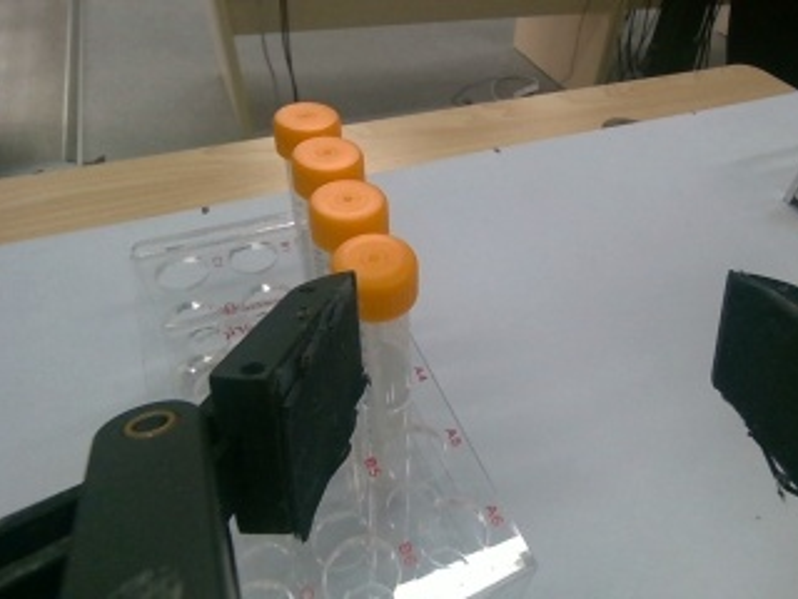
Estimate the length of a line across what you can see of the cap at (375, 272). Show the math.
Physical size ≈ 2.1 cm
Endpoints: (375, 235), (375, 320)
Size in the image = 320 − 235 = 85 px
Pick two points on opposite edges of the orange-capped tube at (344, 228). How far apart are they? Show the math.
Physical size ≈ 2.0 cm
Endpoints: (310, 228), (387, 228)
Size in the image = 387 − 310 = 77 px
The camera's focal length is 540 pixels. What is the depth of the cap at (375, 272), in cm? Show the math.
Distance from the camera = focal length × physical size ÷ size in the image = 540 × 2.1 ÷ 85 = 13.3 cm
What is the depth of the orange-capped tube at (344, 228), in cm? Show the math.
Distance from the camera = focal length × physical size ÷ size in the image = 540 × 2.0 ÷ 77 = 14.0 cm
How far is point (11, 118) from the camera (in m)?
1.544
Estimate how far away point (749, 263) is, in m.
0.338
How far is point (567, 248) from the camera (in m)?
0.330
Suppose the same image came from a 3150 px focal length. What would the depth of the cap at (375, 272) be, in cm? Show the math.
Distance from the camera = focal length × physical size ÷ size in the image = 3150 × 2.1 ÷ 85 = 77.8 cm
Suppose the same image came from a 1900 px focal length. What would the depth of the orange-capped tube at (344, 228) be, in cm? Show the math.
Distance from the camera = focal length × physical size ÷ size in the image = 1900 × 2.0 ÷ 77 = 49.4 cm
